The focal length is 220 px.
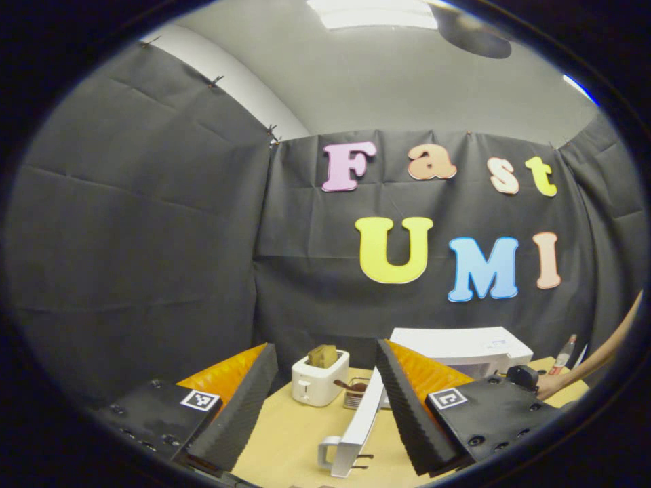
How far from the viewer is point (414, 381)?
0.268 feet

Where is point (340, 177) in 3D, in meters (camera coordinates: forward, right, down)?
(1.115, 0.082, -0.409)

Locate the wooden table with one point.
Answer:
[292, 433]

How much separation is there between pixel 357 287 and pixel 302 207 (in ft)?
1.746

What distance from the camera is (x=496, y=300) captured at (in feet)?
2.370

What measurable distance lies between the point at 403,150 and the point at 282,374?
1495mm

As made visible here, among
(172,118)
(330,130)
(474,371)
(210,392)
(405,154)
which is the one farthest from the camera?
(330,130)

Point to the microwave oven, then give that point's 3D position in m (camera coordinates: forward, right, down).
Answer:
(462, 346), at (0.466, 0.396, 0.335)

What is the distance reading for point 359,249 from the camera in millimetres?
962

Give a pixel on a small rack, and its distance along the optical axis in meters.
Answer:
[353, 397], 0.491 meters

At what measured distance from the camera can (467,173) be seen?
2.968 ft

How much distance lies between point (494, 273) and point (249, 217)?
1.204m

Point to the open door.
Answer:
[359,428]

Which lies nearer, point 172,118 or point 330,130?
point 172,118

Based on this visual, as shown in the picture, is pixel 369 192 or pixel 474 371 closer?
pixel 474 371

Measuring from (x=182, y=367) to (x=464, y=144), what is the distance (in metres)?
1.851

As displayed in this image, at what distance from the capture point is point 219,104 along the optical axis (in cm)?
76.6

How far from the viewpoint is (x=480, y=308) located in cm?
74.3

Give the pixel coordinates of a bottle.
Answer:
(563, 352)

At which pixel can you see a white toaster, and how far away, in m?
[320, 376], 0.505 m

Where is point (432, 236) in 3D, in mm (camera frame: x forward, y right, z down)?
(894, 486, -41)

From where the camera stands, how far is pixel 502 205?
0.806m

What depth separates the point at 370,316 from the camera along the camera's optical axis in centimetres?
86.7
